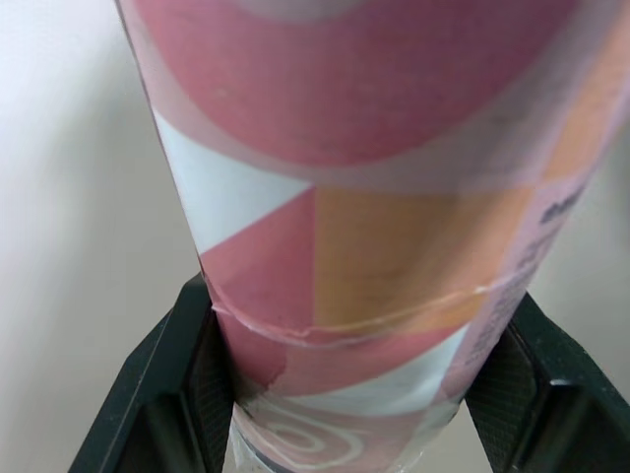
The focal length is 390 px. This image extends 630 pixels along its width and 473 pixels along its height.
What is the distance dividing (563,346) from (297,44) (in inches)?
2.39

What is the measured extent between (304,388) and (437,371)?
21 mm

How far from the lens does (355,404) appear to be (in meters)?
0.06

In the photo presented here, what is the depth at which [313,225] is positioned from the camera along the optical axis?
4.8 cm

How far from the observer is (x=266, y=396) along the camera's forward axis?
65 mm

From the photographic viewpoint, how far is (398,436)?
0.221 ft

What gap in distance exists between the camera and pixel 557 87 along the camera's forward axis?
4.0 cm

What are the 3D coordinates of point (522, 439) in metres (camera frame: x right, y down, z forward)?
(0.033, 0.033, 0.062)

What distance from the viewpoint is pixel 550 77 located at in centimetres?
3.9

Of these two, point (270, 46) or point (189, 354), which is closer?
point (270, 46)

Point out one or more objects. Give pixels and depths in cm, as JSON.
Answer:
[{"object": "tube", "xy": [353, 196], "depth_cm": 4.5}]

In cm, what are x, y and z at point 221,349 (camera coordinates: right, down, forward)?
(-1.7, 2.0, 6.8)

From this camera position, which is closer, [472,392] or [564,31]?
[564,31]

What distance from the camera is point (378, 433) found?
0.07 meters

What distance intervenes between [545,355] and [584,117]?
3.6cm

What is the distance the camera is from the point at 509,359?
63 millimetres

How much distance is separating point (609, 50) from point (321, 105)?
0.101ft
